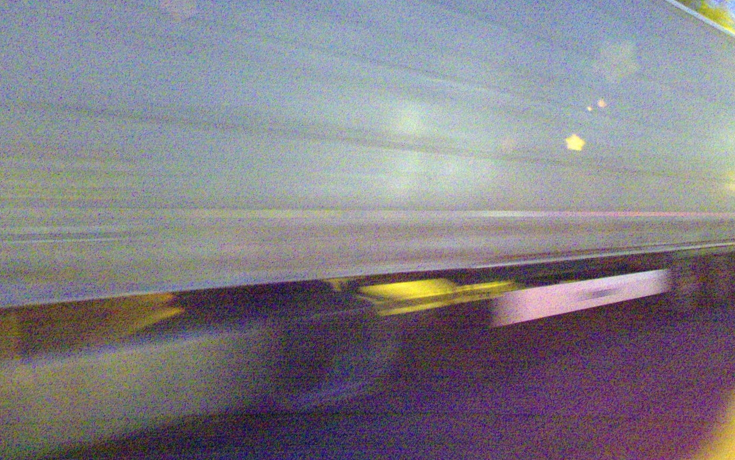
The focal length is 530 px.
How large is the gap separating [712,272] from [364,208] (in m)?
6.14

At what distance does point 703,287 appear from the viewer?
7.48m

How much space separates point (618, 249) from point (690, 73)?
2894 mm

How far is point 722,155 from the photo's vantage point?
24.2ft

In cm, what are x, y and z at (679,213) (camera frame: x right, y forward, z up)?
(391, 651, 20)

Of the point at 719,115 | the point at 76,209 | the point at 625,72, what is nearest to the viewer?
the point at 76,209

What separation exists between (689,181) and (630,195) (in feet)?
5.11

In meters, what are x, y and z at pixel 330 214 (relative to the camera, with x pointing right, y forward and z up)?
(-0.23, 3.43, 0.10)

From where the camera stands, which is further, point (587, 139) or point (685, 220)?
point (685, 220)

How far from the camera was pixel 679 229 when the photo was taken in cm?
661

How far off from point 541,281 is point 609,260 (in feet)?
5.33

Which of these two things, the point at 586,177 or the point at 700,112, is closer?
the point at 586,177

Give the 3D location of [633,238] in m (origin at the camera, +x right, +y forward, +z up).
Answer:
(3.00, 5.90, -0.09)

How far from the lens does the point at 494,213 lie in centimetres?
438

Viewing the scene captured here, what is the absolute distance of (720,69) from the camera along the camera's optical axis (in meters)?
7.41

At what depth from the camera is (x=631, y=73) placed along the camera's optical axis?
5.79 m

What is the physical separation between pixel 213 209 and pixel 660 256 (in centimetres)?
599

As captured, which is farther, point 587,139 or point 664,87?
point 664,87

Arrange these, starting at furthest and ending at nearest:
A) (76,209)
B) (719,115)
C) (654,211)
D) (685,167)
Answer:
(719,115) → (685,167) → (654,211) → (76,209)

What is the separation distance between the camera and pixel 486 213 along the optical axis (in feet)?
14.4

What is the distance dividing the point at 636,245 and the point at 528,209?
6.85 ft

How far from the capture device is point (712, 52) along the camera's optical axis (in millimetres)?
7305

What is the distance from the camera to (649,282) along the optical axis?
6.36 m
